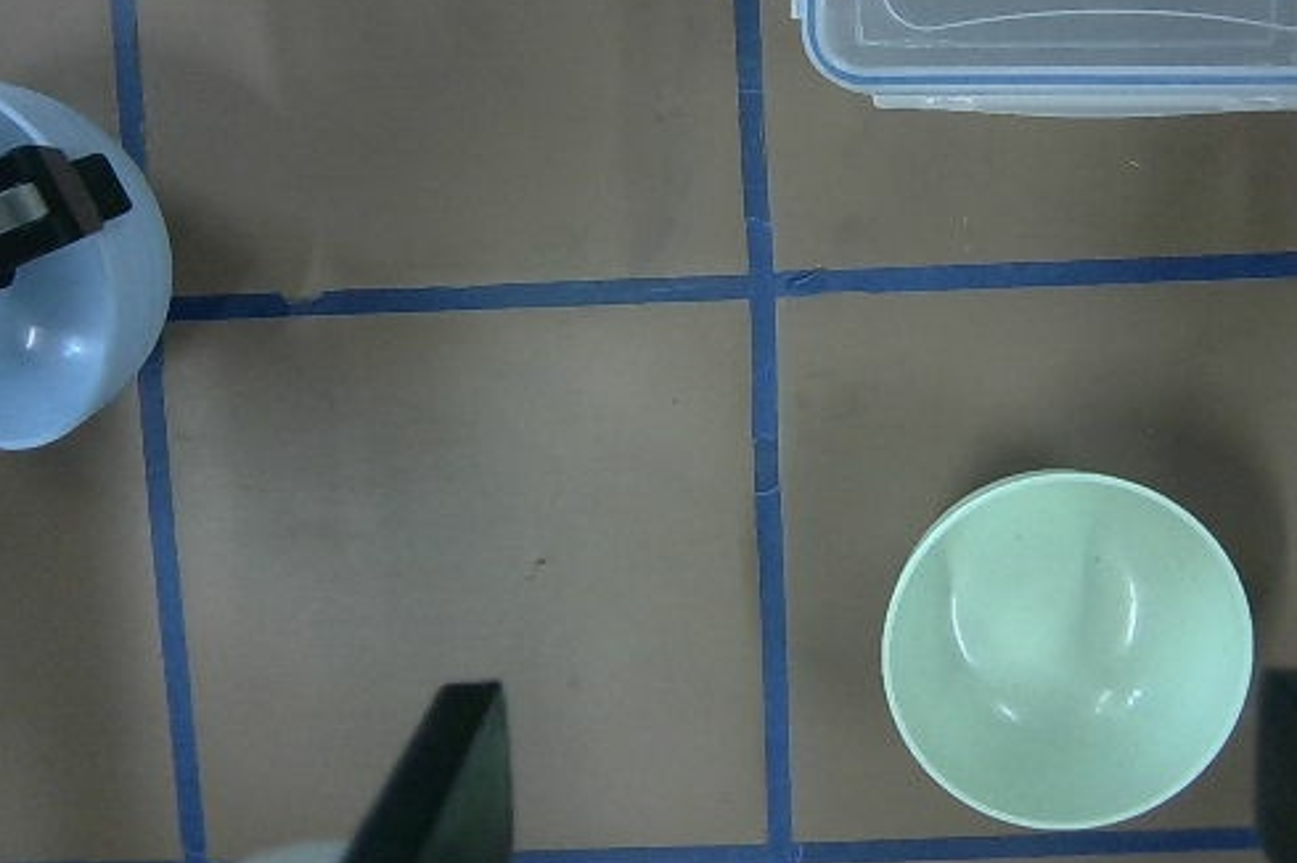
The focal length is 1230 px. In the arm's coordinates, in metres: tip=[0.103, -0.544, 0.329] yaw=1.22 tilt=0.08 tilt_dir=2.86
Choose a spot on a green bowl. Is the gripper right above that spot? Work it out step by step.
Green bowl: at (1073, 644)
Going straight down, the gripper lands at: (821, 374)
Error right in the image ≈ 0.098 m
Error up in the image ≈ -0.112 m
Image right, in the arm's axes = (cos(yaw), sin(yaw)) = (cos(1.22), sin(1.22)) = (0.344, 0.939)
Image up, in the arm's axes = (-sin(yaw), cos(yaw)) = (-0.939, 0.344)
Move = error right · image right + error up · image up = 0.098 · (0.344, 0.939) + (-0.112) · (-0.939, 0.344) = (0.139, 0.053) m
Target = tip + move = (0.103, -0.544) + (0.139, 0.053) = (0.242, -0.491) m
Length of the move = √(0.139² + 0.053²) = 0.149 m
Lined up (within 0.02 m)? 0.149 ≥ 0.02, so no
